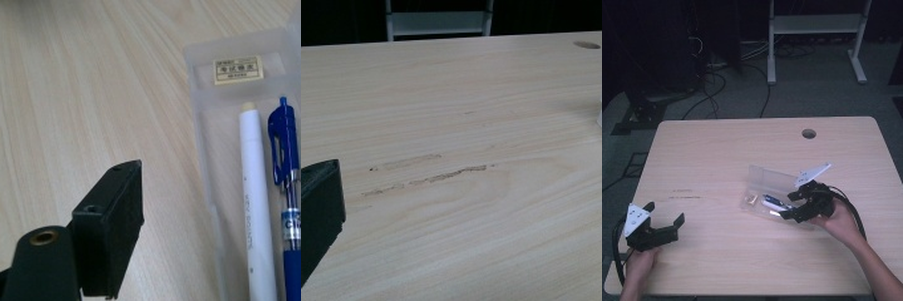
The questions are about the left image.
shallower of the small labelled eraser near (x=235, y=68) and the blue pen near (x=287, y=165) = the blue pen
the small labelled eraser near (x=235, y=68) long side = 1.2 in
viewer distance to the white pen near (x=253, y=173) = 6.3 in
